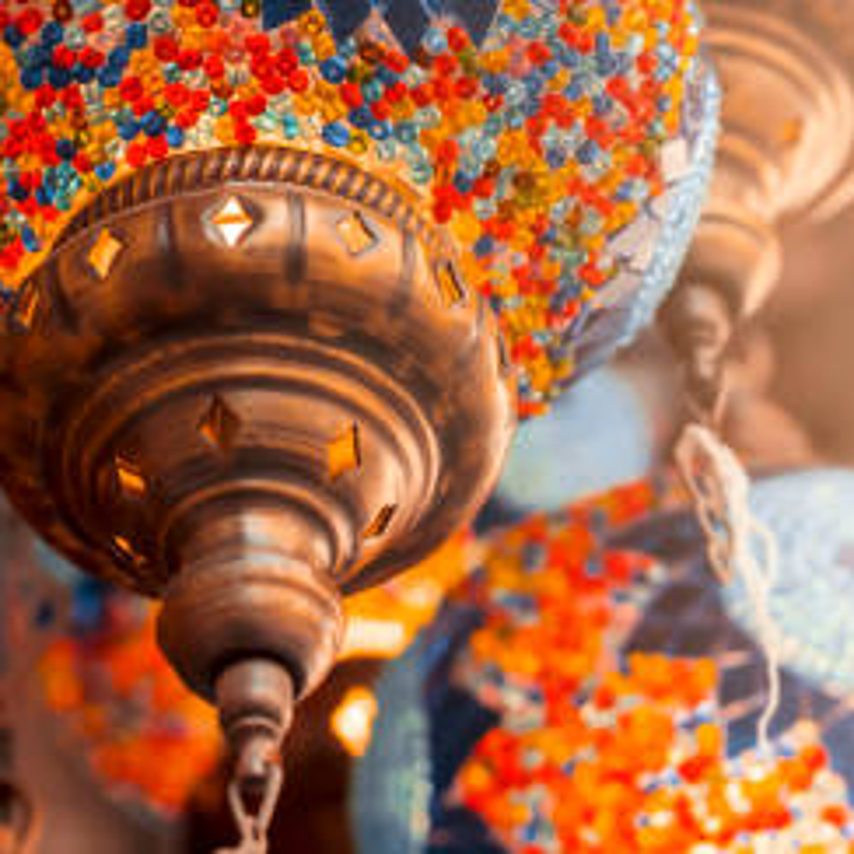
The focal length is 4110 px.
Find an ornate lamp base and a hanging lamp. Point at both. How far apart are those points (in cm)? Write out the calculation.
Ornate lamp base: pixel (250, 407), depth ≈ 71.6 cm
Hanging lamp: pixel (250, 152), depth ≈ 72.9 cm
Gap across the image ≈ 4.5 cm
Depth gap = 72.9 − 71.6 = 1.3 cm
Total distance = √(gap across the image² + depth gap²) = √(4.5² + 1.3²) = 4.7 cm
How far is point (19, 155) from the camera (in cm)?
74.7
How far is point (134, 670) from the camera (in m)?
1.014
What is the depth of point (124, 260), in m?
0.722
